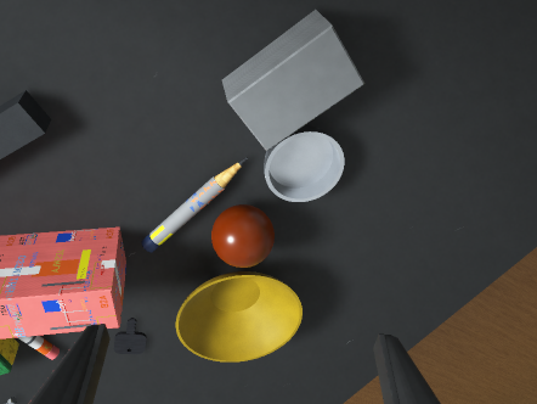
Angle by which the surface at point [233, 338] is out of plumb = 44 deg
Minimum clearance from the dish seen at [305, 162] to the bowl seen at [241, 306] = 5.9 cm
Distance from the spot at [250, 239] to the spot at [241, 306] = 11.1 cm
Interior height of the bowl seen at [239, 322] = 3.0 cm
